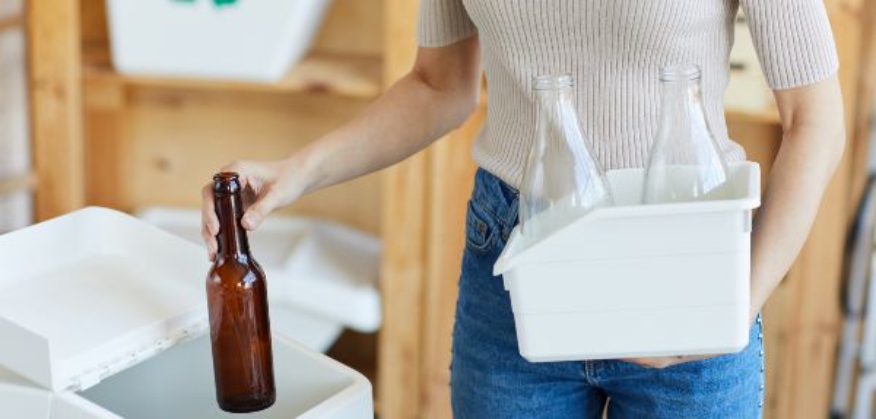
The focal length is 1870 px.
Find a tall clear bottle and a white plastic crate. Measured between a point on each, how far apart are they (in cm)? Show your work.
Tall clear bottle: pixel (558, 165), depth: about 190.3 cm
White plastic crate: pixel (637, 276), depth: about 177.0 cm
Gap across the image: about 12.7 cm
Depth gap = 190.3 - 177.0 = 13.3 cm
Straight-line distance = sqrt(gap across the image^2 + depth gap^2) = sqrt(12.7^2 + 13.3^2) = 18.4 cm
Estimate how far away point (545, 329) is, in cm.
179.3
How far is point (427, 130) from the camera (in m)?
2.213
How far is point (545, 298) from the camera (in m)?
1.777
